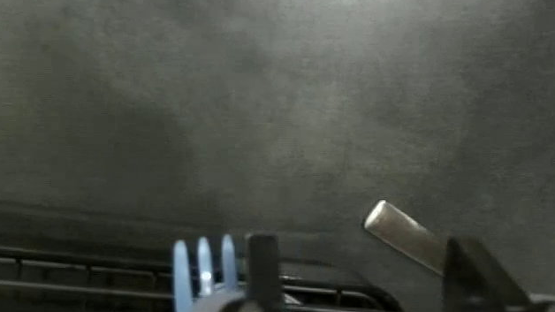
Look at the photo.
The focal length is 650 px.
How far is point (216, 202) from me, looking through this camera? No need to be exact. 308 millimetres
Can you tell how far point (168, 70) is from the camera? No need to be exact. 292 millimetres
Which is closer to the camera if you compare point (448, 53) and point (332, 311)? Point (332, 311)
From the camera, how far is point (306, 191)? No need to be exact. 316 millimetres
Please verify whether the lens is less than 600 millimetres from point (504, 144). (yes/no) Yes
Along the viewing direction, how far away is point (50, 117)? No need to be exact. 286 millimetres
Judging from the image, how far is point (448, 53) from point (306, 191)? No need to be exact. 94 millimetres
